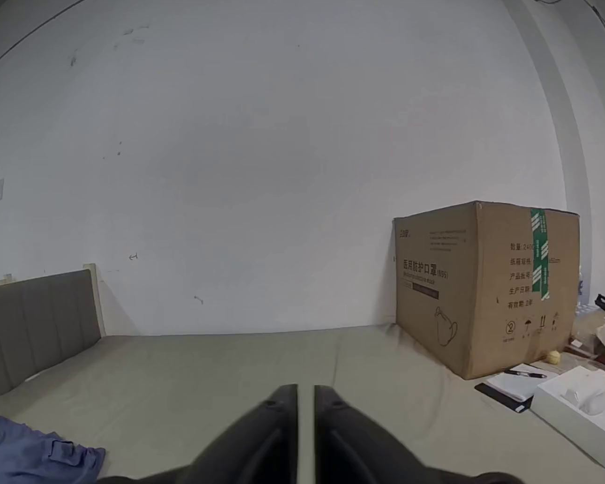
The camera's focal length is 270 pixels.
Looking through the camera, the spot at (317,301) is about 1.17 m away.
The actual distance between the spot at (258,229) and the spot at (436,127) is close to 1.04 m.
The direct distance between the spot at (466,397) and the spot at (149,261) works out to 1.34 m.
Taking depth into account, the spot at (296,332) and the spot at (101,330) are 1.02 m apart.
In this photo, of the spot at (296,332) and the spot at (466,397), the one closer to the camera is the spot at (466,397).
The camera sees the spot at (149,261) at a depth of 1.14 m.
